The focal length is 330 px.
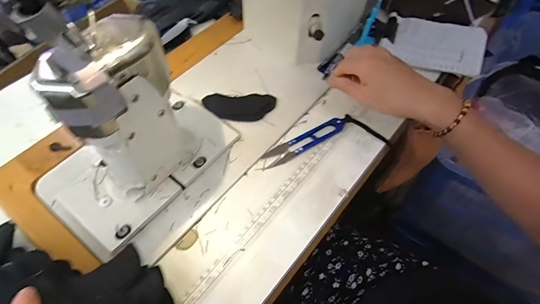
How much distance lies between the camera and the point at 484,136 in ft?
1.14

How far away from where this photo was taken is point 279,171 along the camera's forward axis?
40.5 centimetres

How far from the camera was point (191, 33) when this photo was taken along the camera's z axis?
0.61 metres

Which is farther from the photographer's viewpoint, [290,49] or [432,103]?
[290,49]

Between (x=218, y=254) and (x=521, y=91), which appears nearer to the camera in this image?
(x=218, y=254)

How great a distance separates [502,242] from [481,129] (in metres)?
0.46

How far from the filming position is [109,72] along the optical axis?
0.801ft

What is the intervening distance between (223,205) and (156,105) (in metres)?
0.14

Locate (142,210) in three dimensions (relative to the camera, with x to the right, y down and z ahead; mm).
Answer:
(-142, 66, 364)

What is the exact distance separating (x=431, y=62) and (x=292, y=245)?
1.200 feet

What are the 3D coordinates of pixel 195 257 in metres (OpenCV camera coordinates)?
(-0.079, 0.113, 0.346)

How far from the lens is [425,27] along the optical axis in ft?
1.83

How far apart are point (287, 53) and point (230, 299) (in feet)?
1.16

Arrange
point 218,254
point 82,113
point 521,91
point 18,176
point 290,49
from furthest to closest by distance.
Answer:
1. point 521,91
2. point 290,49
3. point 18,176
4. point 218,254
5. point 82,113

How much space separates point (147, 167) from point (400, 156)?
0.41 metres

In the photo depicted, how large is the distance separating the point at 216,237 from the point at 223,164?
9.3 cm

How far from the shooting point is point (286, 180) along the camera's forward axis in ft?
1.30

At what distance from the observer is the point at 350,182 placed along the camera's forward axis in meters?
0.39

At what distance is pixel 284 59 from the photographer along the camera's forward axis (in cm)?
50.0

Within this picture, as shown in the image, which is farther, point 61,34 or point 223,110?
point 223,110

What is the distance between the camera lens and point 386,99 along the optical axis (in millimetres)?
379

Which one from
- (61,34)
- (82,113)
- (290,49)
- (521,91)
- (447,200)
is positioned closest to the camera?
(61,34)

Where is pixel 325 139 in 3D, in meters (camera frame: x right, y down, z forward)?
(0.073, -0.016, 0.430)
